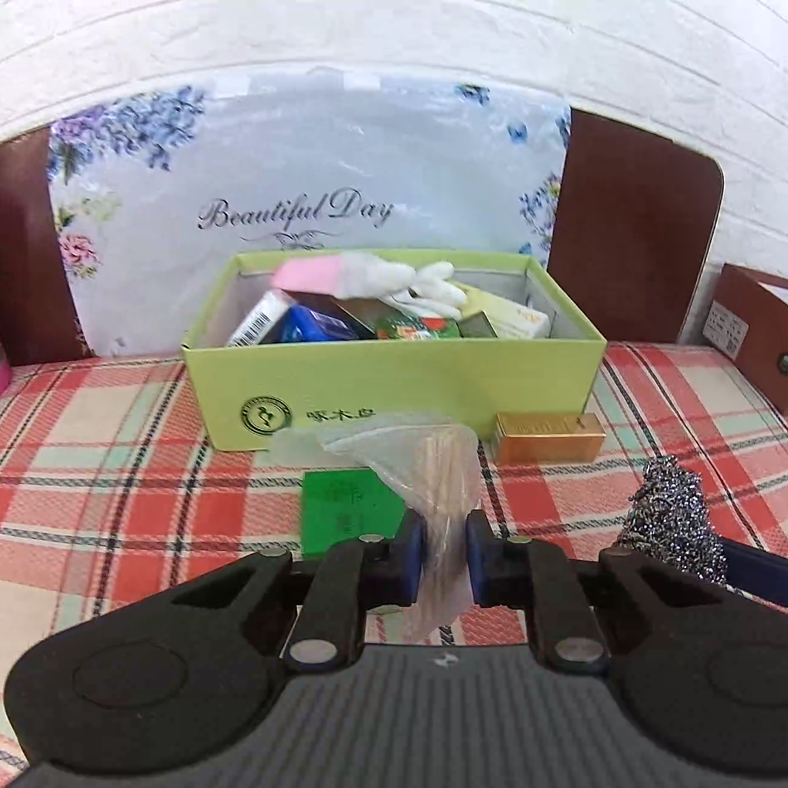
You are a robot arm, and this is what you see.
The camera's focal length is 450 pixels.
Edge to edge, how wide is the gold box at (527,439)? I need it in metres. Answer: Roughly 0.036 m.
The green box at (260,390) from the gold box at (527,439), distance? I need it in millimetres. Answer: roughly 181 mm
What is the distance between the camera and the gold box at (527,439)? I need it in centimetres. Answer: Looks like 30.9 cm.
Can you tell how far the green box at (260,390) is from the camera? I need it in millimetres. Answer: Roughly 267 mm.
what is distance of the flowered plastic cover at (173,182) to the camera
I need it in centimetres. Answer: Around 29.6 cm.
